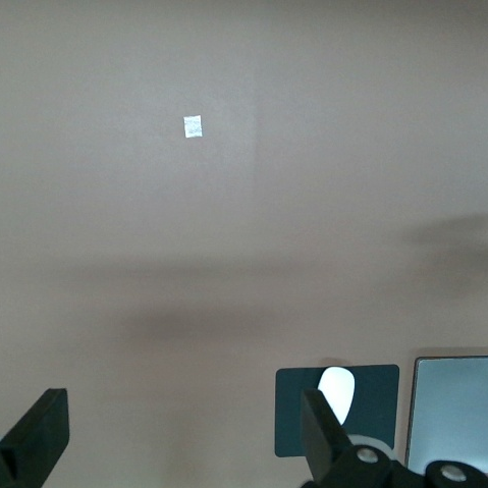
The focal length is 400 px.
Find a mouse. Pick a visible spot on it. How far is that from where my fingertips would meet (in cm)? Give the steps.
Where the fingertips would meet: pixel (185, 398), depth: about 16.4 cm
Mouse: pixel (336, 381), depth: about 63.6 cm
Ahead = object depth - fingertip depth = 63.6 - 16.4 = 47.2 cm
Right of the fingertips: about 21.5 cm
Down from the fingertips: about 15.2 cm
Total distance = sqrt(ahead^2 + right^2 + down^2) = sqrt(47.2^2 + 21.5^2 + 15.2^2) = 54.0 cm
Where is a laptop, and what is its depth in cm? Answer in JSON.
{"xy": [473, 401], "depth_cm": 66.0}
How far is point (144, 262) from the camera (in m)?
0.606
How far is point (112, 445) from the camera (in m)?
0.661
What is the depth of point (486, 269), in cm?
62.7
